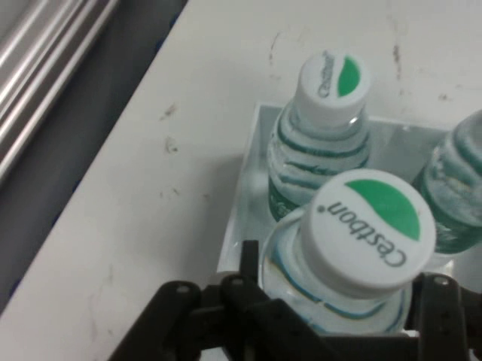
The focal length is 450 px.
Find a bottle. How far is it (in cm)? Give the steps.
Position in the image: (318, 142)
Edges: (271, 134), (368, 136)
Size in pixels = √((368 − 271)² + (136 − 134)²) = 97 px
Actual size ≈ 5.2 cm
Distance = focal length × actual size / size in pixels = 450 × 5.2 / 97 = 24.1 cm
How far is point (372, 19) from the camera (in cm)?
44.6
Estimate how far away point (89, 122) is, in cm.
69.6
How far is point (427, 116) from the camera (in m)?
0.401
